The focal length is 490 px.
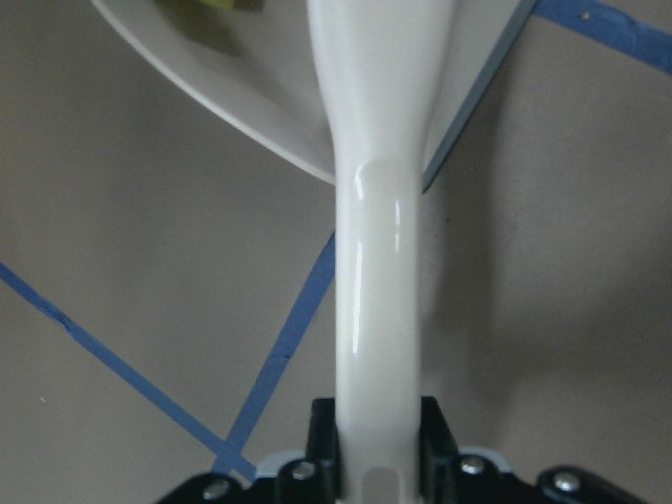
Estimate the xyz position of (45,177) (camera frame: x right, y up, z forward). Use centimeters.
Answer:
(-15.5, 3.7, 25.2)

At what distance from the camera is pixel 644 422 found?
0.169 m

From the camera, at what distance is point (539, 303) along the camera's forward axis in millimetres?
174

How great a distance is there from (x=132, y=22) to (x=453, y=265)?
0.140m

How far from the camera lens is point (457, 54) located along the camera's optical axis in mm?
167

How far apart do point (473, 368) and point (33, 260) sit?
0.782 feet

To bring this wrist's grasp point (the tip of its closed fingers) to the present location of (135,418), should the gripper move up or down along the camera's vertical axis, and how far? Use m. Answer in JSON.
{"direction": "down", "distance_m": 0.031}

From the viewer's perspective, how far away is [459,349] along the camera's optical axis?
188 millimetres

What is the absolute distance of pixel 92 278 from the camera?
0.253 metres

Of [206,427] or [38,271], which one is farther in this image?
[38,271]

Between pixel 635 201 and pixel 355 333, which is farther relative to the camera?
pixel 635 201

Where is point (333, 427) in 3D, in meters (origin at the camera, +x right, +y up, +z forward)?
(-0.003, -0.050, 0.136)

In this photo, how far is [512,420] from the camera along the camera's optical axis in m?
0.186

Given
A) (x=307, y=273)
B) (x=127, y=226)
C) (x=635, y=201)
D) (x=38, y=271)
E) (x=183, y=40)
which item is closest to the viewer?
(x=635, y=201)

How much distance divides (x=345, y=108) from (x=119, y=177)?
152 mm

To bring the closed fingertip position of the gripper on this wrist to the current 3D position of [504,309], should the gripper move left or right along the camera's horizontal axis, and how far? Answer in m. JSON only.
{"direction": "right", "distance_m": 0.049}

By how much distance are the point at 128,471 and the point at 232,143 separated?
194mm

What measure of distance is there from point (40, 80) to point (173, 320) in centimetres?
13.8

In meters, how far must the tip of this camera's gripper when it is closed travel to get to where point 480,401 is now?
0.052

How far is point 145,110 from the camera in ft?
0.727

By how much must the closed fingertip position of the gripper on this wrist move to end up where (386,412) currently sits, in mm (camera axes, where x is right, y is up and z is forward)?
(1, 17, -32)

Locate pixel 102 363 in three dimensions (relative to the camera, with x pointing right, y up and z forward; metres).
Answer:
(-0.129, -0.062, 0.261)

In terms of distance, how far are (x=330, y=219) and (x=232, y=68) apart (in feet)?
0.230

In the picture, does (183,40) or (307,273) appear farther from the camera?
(307,273)

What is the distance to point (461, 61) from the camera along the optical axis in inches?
6.57

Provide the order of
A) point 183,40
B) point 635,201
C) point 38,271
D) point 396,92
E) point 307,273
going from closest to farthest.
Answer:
point 396,92, point 635,201, point 183,40, point 307,273, point 38,271

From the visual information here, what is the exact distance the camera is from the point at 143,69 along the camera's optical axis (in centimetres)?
21.8
